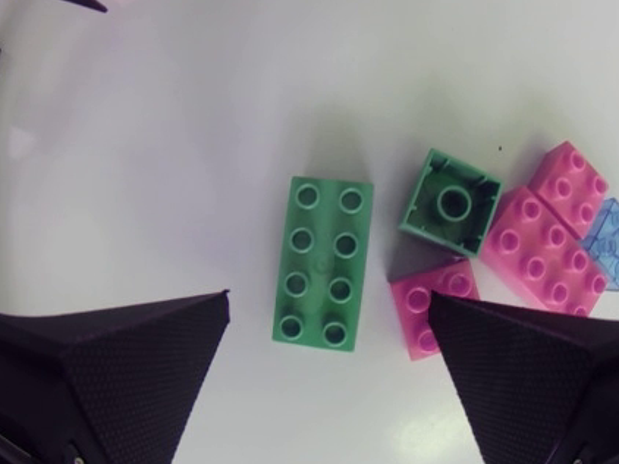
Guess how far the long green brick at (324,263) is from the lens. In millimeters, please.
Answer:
Roughly 120 mm.
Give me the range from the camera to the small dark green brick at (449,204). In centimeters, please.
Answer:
Maybe 12.3 cm.
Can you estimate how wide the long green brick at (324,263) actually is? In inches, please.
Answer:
Close to 1.2 in.
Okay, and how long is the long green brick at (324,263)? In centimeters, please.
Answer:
Looks like 6.3 cm.
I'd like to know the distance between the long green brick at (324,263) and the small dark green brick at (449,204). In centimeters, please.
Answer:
Looks like 5.2 cm.
